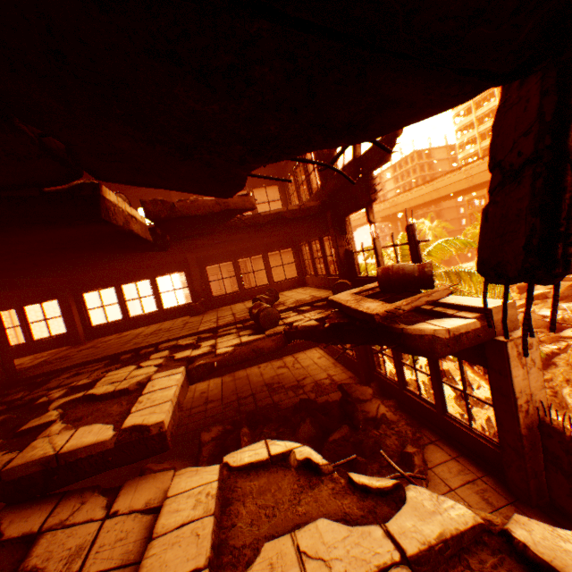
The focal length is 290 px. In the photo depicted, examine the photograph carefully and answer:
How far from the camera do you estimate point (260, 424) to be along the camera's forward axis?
270 inches

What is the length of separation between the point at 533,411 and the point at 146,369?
6510mm

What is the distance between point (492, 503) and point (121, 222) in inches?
270

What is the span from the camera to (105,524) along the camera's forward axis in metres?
2.68

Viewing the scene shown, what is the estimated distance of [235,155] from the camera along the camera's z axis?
2.10 m

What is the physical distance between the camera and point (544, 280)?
136 centimetres

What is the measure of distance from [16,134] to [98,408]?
379 centimetres

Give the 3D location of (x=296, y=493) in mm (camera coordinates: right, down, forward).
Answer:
(92, 1858, 2557)

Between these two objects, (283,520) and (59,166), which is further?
(59,166)

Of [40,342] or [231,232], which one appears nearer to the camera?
[231,232]

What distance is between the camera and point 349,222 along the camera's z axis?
8812mm

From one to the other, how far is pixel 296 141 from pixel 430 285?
403 centimetres

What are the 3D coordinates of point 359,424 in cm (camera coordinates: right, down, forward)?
(157, 295, 607)

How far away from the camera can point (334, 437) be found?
5.59 metres

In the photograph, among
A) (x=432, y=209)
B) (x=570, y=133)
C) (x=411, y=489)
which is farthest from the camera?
(x=432, y=209)

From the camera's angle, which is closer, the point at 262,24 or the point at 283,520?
the point at 262,24

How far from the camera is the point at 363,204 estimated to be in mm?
7125

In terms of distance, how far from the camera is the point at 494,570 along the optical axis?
1.50 m

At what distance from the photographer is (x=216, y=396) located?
10.8 metres

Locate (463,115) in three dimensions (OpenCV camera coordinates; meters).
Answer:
(38.27, -36.72, 61.69)

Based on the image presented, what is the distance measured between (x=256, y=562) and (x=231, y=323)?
22.0ft

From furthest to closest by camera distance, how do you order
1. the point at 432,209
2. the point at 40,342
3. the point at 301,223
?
the point at 432,209 → the point at 40,342 → the point at 301,223

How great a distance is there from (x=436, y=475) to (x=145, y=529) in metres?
4.98
